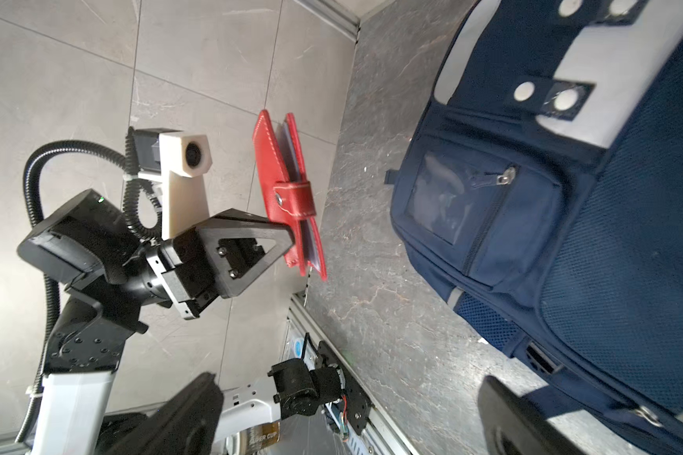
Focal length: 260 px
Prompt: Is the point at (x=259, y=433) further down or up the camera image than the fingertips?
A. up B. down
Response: B

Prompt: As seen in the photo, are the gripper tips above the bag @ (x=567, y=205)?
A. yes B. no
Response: B

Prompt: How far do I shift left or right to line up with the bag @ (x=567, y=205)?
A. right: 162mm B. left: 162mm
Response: A

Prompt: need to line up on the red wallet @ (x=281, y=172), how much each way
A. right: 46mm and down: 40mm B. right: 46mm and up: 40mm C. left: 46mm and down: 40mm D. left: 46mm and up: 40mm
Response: D

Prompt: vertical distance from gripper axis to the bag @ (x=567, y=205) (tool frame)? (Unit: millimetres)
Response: up: 19mm

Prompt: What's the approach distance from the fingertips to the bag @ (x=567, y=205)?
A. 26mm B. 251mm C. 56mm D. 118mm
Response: D

